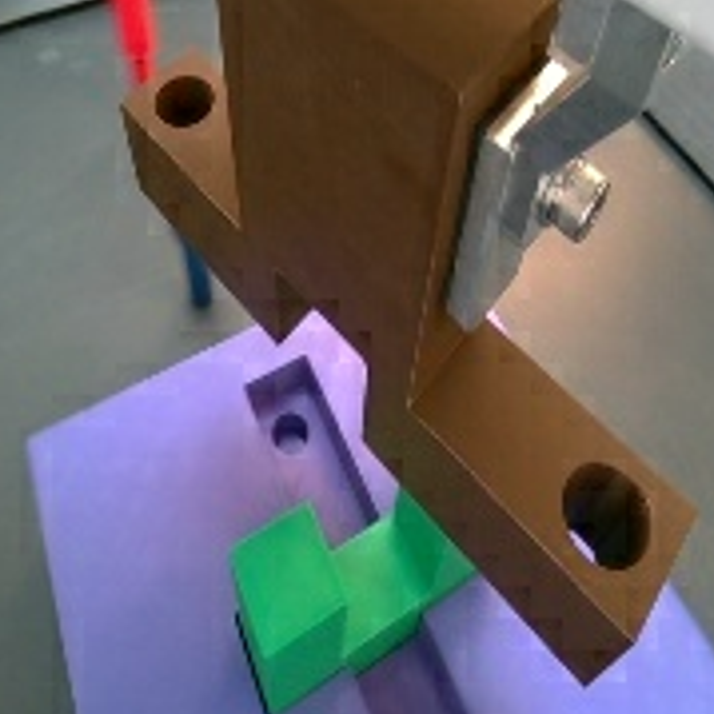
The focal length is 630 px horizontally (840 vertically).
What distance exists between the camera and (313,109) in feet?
0.42

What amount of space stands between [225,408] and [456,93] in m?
0.22

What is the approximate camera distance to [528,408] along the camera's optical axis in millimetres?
163

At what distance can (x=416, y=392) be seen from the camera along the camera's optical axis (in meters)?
0.16

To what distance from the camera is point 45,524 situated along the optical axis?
26.4 cm

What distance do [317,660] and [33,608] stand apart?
16.4 centimetres

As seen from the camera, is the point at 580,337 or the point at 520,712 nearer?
the point at 520,712

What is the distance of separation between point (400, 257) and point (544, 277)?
1.017 feet

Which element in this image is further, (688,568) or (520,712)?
(688,568)

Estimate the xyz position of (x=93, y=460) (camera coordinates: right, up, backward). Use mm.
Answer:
(-119, -35, -279)

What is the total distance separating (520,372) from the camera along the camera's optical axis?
167 mm

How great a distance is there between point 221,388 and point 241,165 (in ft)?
0.50

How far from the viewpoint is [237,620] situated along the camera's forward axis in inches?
10.03

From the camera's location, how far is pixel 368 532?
0.26 m

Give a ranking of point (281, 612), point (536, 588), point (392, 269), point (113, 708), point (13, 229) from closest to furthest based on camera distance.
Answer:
point (392, 269) → point (536, 588) → point (281, 612) → point (113, 708) → point (13, 229)

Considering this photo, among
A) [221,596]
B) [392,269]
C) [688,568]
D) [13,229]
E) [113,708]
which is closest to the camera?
[392,269]

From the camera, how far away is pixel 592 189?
0.10 meters

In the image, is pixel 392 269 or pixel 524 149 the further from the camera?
pixel 392 269

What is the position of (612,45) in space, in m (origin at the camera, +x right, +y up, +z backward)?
(0.037, 0.034, -0.089)

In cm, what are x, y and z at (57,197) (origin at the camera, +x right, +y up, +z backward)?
(-21.0, 8.4, -42.3)

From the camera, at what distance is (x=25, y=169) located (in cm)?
43.3

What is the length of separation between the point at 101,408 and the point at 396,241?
21.0 cm

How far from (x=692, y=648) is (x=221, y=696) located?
18.7cm
